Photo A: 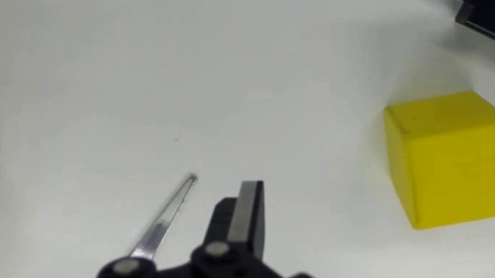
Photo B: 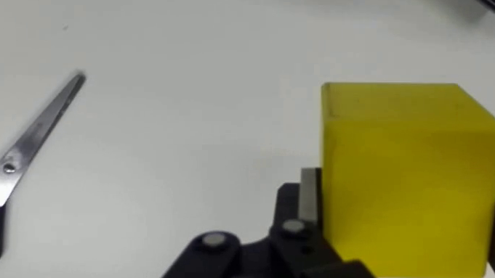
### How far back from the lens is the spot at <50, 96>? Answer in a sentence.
The distance between the lens and the spot at <50, 96> is 26.9 cm.

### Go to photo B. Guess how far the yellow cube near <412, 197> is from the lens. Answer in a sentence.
Measured from the camera, the yellow cube near <412, 197> is 13.9 cm away.

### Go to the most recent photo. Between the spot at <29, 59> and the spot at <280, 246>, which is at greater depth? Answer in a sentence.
From the camera's viewpoint, the farther of the spot at <29, 59> and the spot at <280, 246> is the spot at <29, 59>.

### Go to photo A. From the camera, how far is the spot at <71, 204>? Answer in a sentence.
The spot at <71, 204> lies at roughly 29.9 cm from the camera.

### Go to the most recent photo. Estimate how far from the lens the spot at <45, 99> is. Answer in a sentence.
The spot at <45, 99> has a depth from the camera of 27.0 cm.

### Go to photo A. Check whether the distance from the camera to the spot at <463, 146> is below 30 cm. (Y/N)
Y.

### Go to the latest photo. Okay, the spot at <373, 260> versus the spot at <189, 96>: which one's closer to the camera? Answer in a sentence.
The spot at <373, 260> and the spot at <189, 96> differ in depth, and the closer of them is the spot at <373, 260>.

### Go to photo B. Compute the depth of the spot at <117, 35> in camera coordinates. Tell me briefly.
The scene depth at the spot at <117, 35> is 25.2 cm.

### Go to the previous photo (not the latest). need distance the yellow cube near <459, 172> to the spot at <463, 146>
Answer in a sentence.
The yellow cube near <459, 172> and the spot at <463, 146> are 1.3 cm apart.

